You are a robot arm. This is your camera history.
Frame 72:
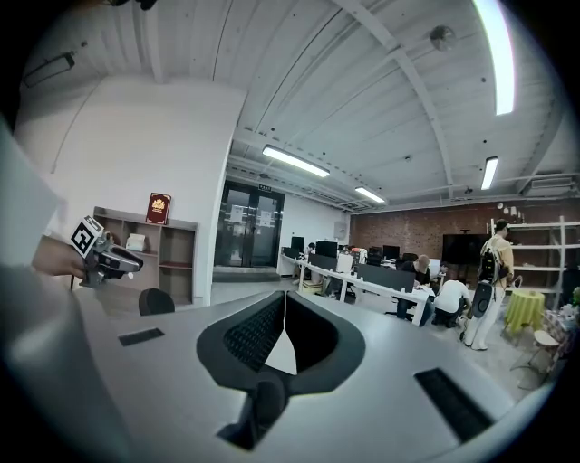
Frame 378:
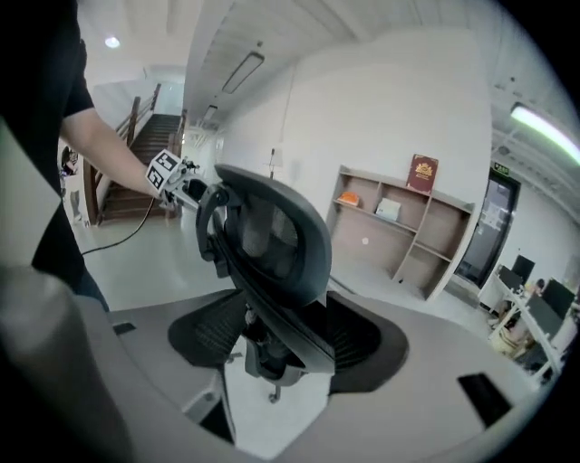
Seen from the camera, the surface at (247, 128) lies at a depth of two hundred twenty-eight centimetres.
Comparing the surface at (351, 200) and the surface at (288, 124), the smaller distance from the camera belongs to the surface at (351, 200).
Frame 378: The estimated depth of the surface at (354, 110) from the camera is eighty-five centimetres.
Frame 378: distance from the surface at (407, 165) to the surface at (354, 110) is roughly sixty-three centimetres
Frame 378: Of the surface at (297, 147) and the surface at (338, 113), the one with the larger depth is the surface at (297, 147).
